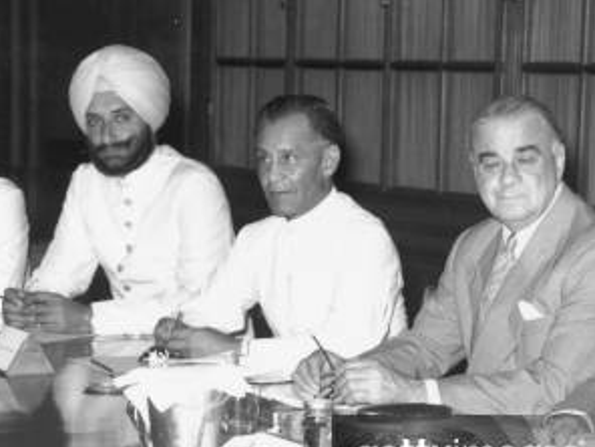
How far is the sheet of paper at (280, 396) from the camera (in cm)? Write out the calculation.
Edges: (257, 390), (303, 403)
Physical size ≈ 8.7 cm
Size in pixels = sqrt((303 - 257)^2 + (403 - 390)^2) = 48 px
Focal length ≈ 1810 px
Distance = focal length * physical size / size in pixels = 1810 * 8.7 / 48 = 328.1 cm
